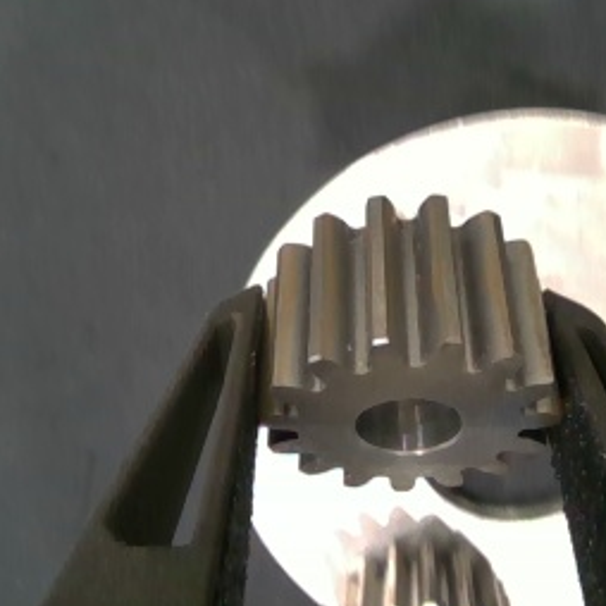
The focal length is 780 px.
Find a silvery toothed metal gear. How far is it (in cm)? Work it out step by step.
Location: (411, 387)
Edge pixels: (268, 348), (547, 337)
Size in the image = sqrt((547 - 268)^2 + (348 - 337)^2) = 279 px
Real size: about 3.8 cm
Distance = focal length * real size / size in the image = 780 * 3.8 / 279 = 10.6 cm
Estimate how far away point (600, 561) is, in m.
0.092
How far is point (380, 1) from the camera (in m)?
0.159
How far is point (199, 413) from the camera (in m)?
0.097
